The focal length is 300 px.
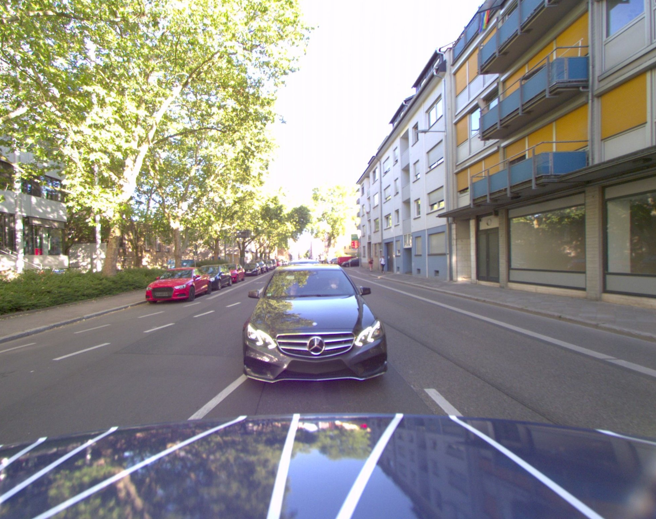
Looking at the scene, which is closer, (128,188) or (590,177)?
(590,177)

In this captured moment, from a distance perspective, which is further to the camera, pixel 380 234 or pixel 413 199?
pixel 380 234

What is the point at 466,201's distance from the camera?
666 inches

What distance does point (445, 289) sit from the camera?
50.6 feet

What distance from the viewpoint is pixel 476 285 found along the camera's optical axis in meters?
16.0

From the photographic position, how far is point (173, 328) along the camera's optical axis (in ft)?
25.1

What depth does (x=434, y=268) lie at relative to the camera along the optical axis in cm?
2077

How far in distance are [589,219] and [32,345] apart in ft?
50.3

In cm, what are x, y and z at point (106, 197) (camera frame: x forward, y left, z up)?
(1236, 974, 273)

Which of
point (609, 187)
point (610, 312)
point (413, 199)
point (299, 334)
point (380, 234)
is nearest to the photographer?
point (299, 334)

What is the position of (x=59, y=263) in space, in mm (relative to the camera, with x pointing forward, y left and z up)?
(24489, 23836, -367)

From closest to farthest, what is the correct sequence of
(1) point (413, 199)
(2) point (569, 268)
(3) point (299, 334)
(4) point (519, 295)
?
(3) point (299, 334) < (4) point (519, 295) < (2) point (569, 268) < (1) point (413, 199)

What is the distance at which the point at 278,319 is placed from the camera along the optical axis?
3990 millimetres

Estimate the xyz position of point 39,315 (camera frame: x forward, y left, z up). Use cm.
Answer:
(905, 952, -185)

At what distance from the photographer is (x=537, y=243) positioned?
45.2ft

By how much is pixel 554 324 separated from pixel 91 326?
12543 mm

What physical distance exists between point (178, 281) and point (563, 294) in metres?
14.0

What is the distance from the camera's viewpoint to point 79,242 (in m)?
33.8

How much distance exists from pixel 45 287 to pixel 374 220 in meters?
31.6

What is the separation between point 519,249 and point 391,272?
57.7ft

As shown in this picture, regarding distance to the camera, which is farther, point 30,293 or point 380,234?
point 380,234

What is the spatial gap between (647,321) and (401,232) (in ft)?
64.9

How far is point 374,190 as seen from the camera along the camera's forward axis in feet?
121
